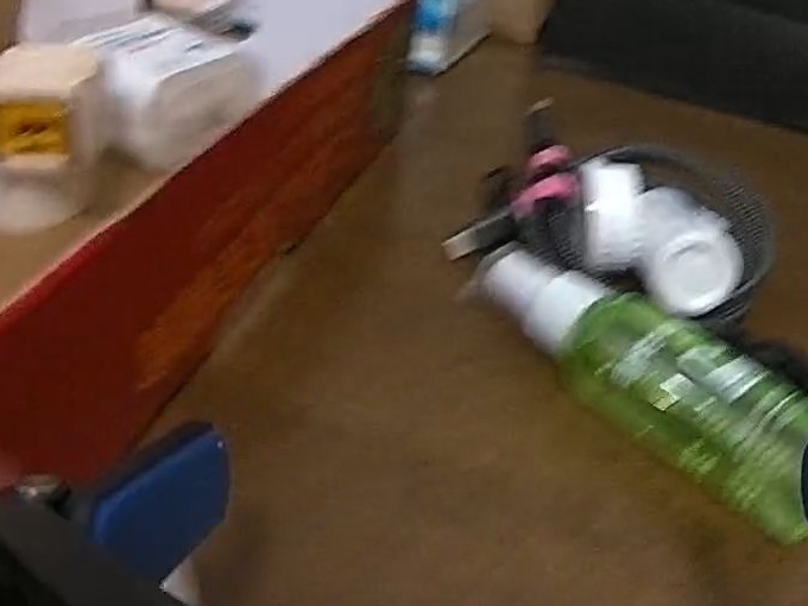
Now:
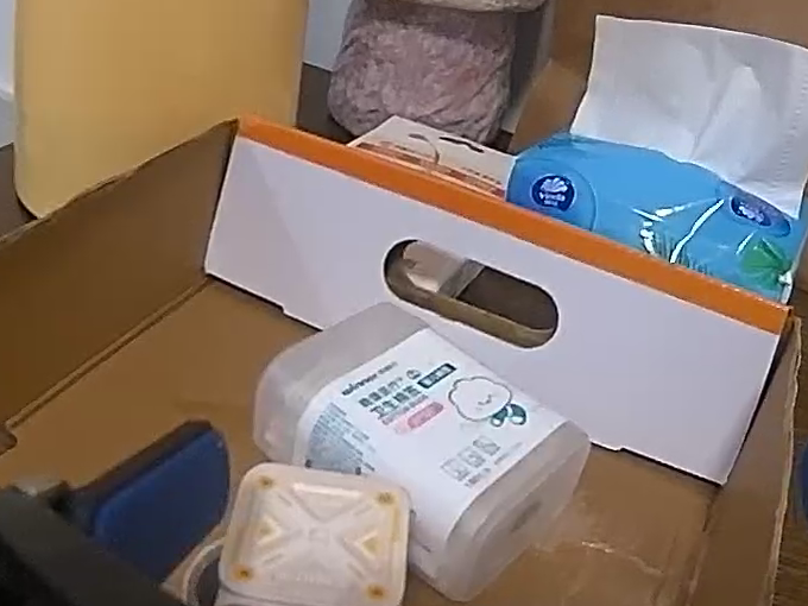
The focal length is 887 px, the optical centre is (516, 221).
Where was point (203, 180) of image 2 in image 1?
out of view
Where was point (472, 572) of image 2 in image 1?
[178, 149]
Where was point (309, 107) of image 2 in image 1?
out of view
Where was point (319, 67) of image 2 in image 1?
out of view
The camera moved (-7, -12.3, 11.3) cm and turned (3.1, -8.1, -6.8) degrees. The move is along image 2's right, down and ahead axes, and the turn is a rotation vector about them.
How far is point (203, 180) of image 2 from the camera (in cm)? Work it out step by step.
Same point in image 1: out of view, so can't triangulate
Estimated depth ≈ 32.7 cm
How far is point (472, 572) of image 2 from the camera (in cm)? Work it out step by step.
Same point in image 1: (178, 149)
Lens distortion: too large to triangulate
Estimated depth ≈ 23.8 cm
